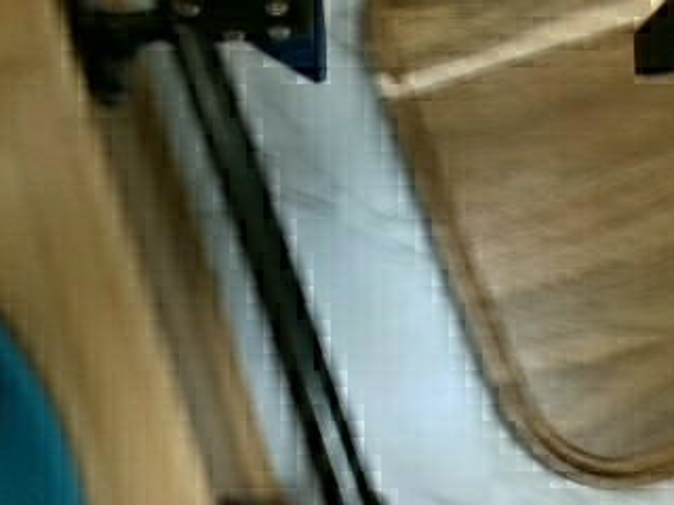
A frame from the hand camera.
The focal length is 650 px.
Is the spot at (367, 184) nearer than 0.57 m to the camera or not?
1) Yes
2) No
1) Yes

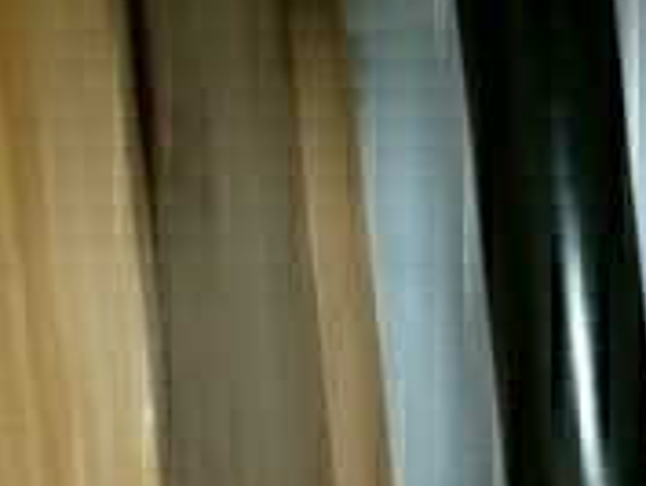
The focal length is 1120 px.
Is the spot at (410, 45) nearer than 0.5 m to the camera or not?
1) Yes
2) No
1) Yes

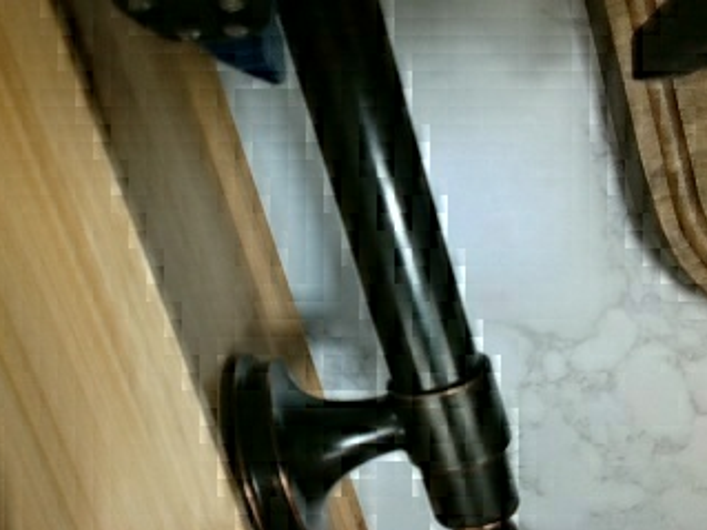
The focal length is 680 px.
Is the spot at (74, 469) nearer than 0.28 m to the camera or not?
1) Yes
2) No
1) Yes

